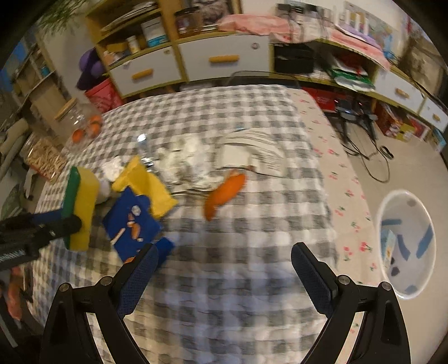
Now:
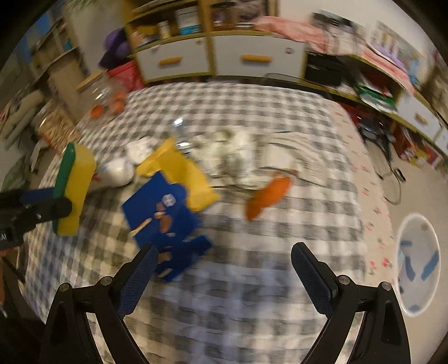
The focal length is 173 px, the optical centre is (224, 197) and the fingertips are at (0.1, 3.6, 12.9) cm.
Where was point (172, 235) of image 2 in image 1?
[141, 240]
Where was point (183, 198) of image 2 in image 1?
[148, 207]
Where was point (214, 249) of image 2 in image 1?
[179, 249]
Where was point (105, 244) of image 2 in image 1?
[93, 255]
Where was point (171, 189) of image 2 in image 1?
[138, 201]
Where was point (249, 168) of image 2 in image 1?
[204, 171]
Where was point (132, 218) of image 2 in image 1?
[111, 230]
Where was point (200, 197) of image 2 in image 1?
[160, 204]
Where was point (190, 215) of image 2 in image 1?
[154, 221]
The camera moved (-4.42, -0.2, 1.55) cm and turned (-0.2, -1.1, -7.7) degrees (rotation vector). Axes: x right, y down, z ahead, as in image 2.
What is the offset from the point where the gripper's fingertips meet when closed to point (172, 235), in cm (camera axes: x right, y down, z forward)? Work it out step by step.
In image 1: (141, 240)
Lens distortion: too large to triangulate
Estimated depth ≈ 15.5 cm
Right of the camera ≈ -4.9 cm
Down from the camera ≈ 3.6 cm
Offset = (right, down, depth) − fingertips = (-4.9, 3.6, 15.5) − (0.1, 3.6, 12.9) = (-5.0, 0.0, 2.6) cm
If I closed now, would that point be between the fingertips? no
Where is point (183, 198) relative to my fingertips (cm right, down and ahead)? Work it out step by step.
In image 1: (148, 207)
Lens distortion: too large to triangulate
Estimated depth ≈ 16.4 cm
Right of the camera ≈ -4.0 cm
Down from the camera ≈ 0.2 cm
Offset = (right, down, depth) − fingertips = (-4.0, 0.2, 16.4) − (0.1, 3.6, 12.9) = (-4.1, -3.4, 3.5) cm
If I closed now, would that point be between the fingertips? no
